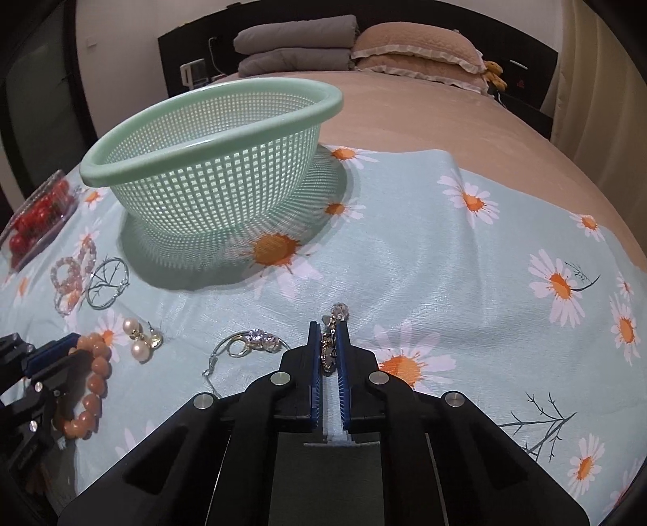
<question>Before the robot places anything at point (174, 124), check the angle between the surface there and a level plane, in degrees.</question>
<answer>85</answer>
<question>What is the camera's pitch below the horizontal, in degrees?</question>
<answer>50</answer>
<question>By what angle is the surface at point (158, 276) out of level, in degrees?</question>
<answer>0</answer>
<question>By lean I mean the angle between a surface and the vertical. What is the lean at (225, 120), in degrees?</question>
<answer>10</answer>
